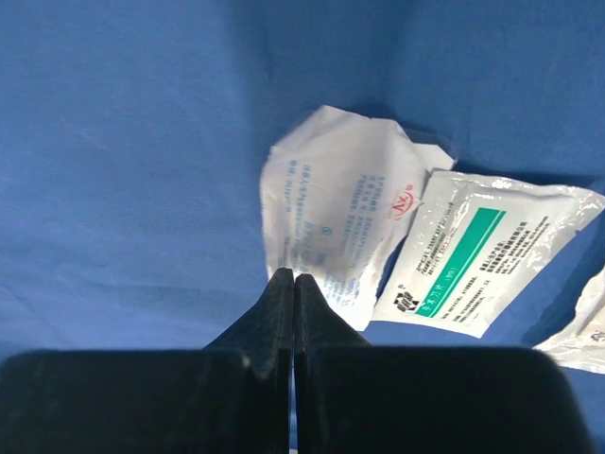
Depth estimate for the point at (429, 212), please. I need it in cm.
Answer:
It's roughly 12.3 cm from the lens.
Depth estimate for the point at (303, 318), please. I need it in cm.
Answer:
It's roughly 9.7 cm from the lens.
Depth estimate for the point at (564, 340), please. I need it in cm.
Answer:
It's roughly 16.7 cm from the lens.
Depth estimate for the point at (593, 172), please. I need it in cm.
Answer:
It's roughly 10.7 cm from the lens.
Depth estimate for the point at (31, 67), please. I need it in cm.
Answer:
It's roughly 10.9 cm from the lens.
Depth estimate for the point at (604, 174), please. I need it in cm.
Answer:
It's roughly 10.8 cm from the lens.
